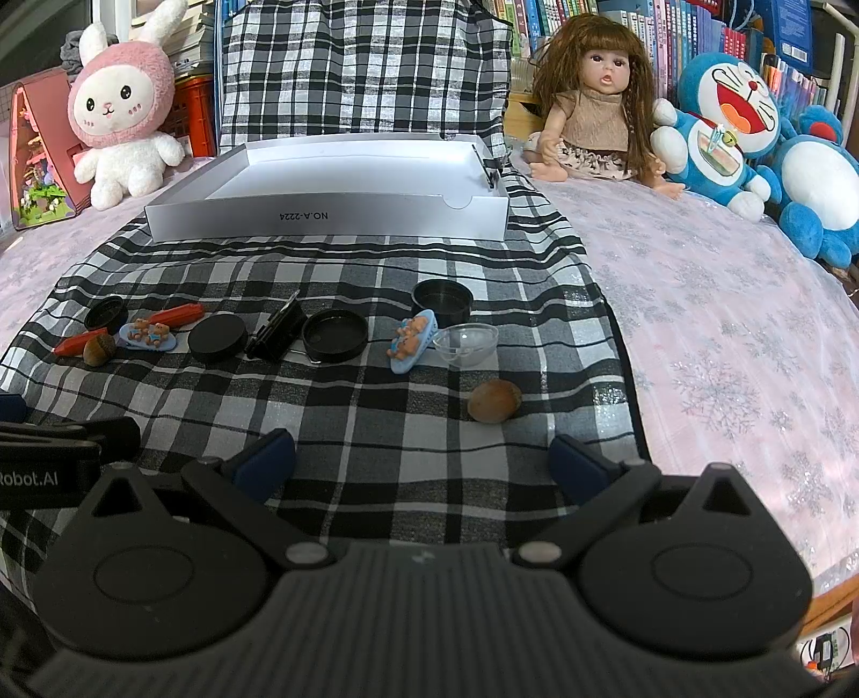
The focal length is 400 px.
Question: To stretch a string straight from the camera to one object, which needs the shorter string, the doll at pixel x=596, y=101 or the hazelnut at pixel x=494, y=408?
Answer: The hazelnut.

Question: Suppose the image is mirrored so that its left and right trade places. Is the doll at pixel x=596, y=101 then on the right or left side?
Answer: Left.

